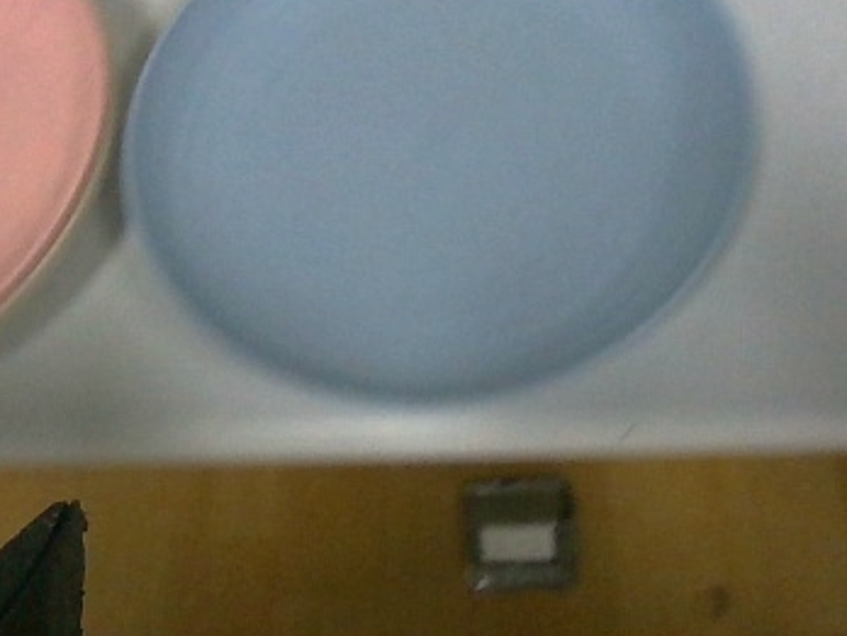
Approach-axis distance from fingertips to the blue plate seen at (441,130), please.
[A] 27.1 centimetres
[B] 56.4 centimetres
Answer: [A] 27.1 centimetres
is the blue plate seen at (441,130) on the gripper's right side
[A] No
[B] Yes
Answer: [B] Yes
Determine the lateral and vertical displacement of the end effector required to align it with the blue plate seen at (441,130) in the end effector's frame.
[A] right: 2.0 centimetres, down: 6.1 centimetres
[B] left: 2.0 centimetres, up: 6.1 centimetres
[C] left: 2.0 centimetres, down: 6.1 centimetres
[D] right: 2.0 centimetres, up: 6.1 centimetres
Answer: [A] right: 2.0 centimetres, down: 6.1 centimetres
